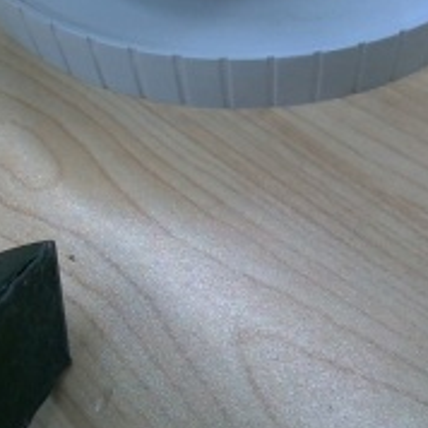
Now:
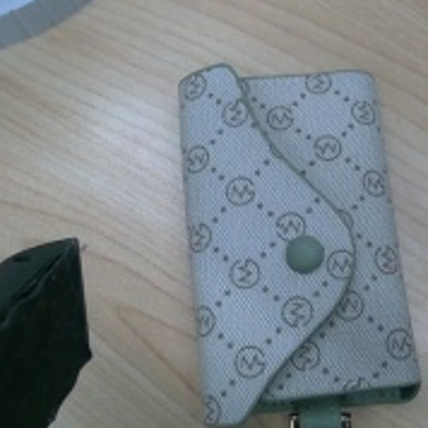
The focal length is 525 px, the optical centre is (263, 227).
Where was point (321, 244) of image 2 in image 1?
out of view
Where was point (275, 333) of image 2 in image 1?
out of view
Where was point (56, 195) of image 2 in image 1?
[410, 356]
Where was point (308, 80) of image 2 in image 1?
out of view
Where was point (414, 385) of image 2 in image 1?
out of view
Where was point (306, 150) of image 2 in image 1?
out of view
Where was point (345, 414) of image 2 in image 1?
out of view
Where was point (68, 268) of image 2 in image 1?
on the gripper
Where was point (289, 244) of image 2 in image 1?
out of view
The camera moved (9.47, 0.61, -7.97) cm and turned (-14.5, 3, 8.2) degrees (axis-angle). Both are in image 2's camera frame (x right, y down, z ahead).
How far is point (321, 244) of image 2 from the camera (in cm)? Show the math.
Match in image 1: out of view, so can't triangulate
Depth by eye: about 15.0 cm
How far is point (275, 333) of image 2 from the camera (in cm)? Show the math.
Match in image 1: out of view, so can't triangulate
Depth by eye: about 14.4 cm
